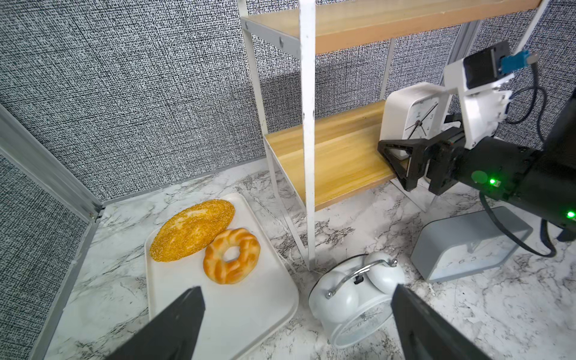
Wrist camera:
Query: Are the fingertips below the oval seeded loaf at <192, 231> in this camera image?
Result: Yes.
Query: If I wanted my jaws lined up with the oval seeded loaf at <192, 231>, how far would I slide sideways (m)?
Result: It comes to 0.193 m left.
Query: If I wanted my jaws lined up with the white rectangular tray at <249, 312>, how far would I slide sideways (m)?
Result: It comes to 0.072 m left.
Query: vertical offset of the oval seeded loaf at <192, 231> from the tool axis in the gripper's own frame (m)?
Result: You'd move 0.159 m down.
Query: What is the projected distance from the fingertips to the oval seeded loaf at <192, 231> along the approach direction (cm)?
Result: Around 23.8 cm forward.
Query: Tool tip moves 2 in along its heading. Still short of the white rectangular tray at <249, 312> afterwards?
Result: Yes
